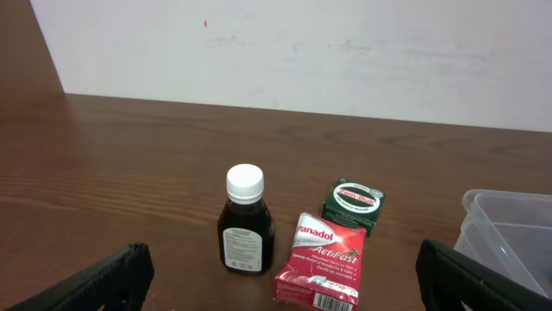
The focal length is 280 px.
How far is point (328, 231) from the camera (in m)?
0.28
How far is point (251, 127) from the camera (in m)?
0.54
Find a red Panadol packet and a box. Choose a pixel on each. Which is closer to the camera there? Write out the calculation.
Red Panadol packet: at (319, 276), depth ≈ 23.5 cm
Box: at (354, 202), depth ≈ 32.9 cm
Compare the depths: 23.5 < 32.9
Answer: red Panadol packet
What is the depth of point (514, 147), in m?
0.53
